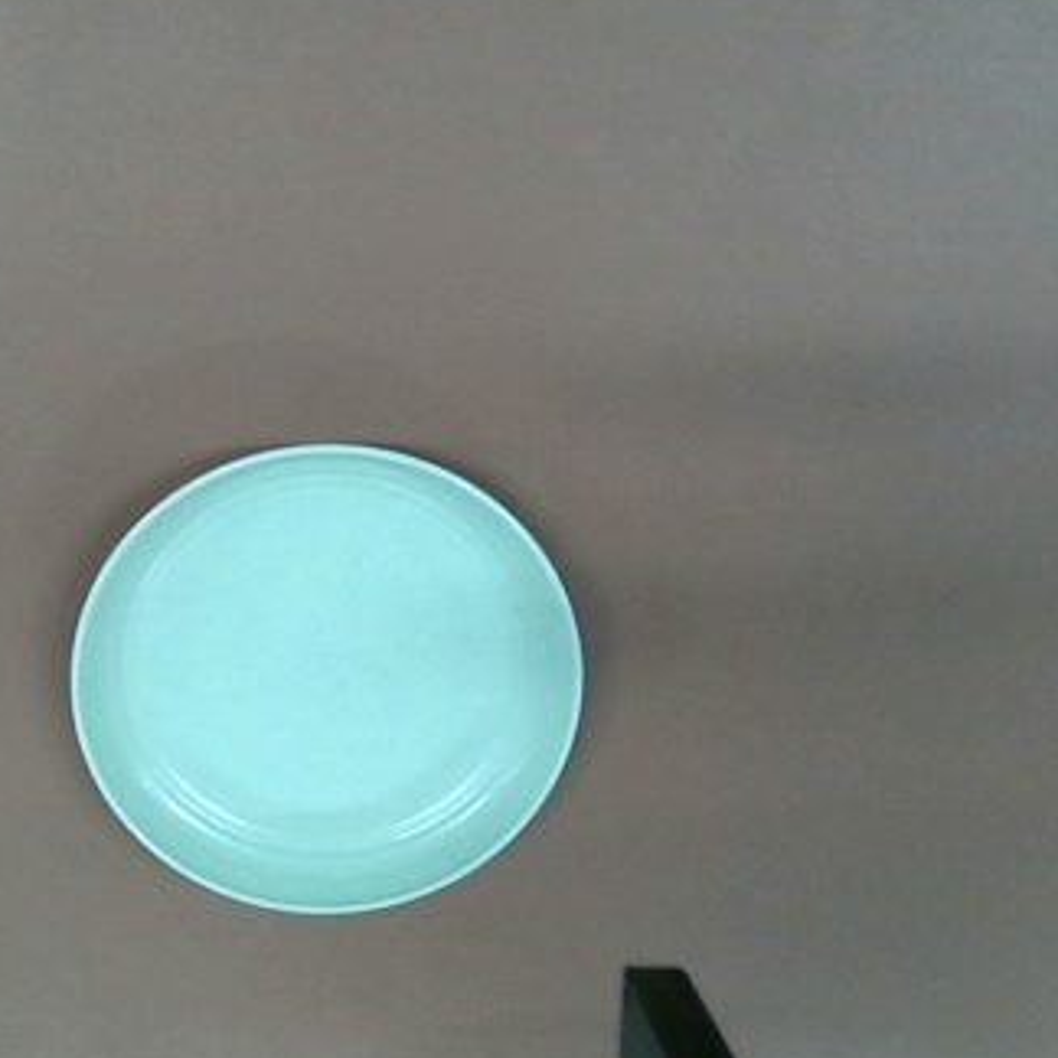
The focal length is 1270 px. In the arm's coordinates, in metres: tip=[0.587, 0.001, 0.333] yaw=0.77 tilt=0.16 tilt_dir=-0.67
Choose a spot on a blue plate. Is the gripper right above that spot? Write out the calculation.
Blue plate: pixel (331, 657)
Where the gripper would land: (288, 461)
Error right in the image: about 0.016 m
Error up in the image: about -0.084 m
Image right, in the arm's axes = (cos(yaw), sin(yaw)) = (cos(0.77), sin(0.77)) = (0.718, 0.696)
Image up, in the arm's axes = (-sin(yaw), cos(yaw)) = (-0.696, 0.718)
Move = error right * image right + error up * image up = 0.016 * (0.718, 0.696) + (-0.084) * (-0.696, 0.718) = (0.070, -0.049) m
New position = tip + move = (0.587, 0.001) + (0.070, -0.049) = (0.657, -0.048) m
Distance to move = sqrt(0.070^2 + (-0.049)^2) = 0.085 m
Lined up (within 0.02 m)? 0.085 >= 0.02, so no
